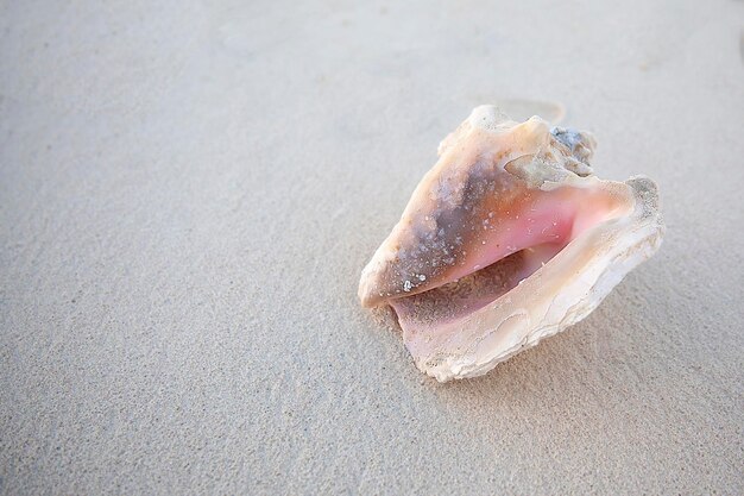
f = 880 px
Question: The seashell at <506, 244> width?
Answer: 16.5 centimeters

